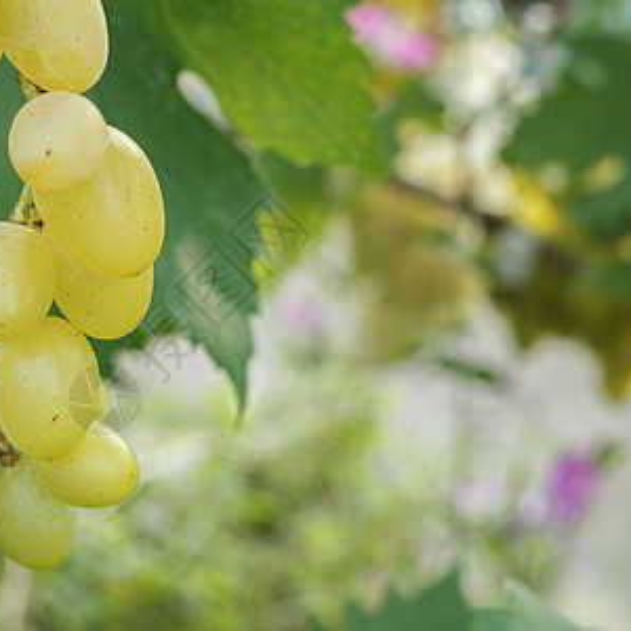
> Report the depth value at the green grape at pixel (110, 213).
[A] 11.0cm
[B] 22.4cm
B
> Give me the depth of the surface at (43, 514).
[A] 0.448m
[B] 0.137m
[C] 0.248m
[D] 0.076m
C
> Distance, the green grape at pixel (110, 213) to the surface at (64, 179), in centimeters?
0.9cm.
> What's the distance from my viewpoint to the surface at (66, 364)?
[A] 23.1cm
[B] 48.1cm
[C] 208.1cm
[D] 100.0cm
A
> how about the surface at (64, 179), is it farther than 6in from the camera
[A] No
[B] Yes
B
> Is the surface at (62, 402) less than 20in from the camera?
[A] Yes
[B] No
A
